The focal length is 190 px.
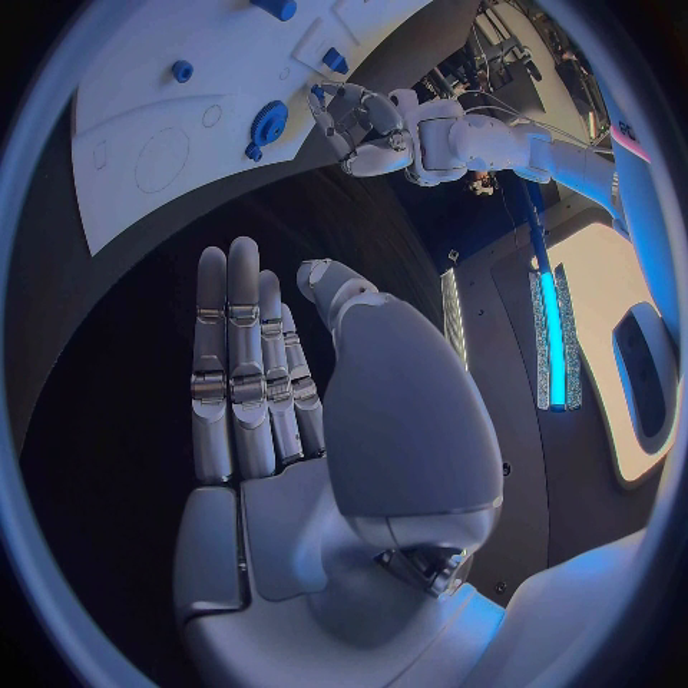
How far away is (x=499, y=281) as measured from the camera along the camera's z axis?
6.652ft

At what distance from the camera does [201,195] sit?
199 mm

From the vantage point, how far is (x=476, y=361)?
1.84 metres

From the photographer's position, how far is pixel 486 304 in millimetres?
2051

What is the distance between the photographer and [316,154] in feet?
1.39

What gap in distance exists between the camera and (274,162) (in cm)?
30.5

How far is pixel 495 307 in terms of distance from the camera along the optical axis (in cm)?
193.4

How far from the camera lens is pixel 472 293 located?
2331 mm

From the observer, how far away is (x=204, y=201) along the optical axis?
0.21 meters
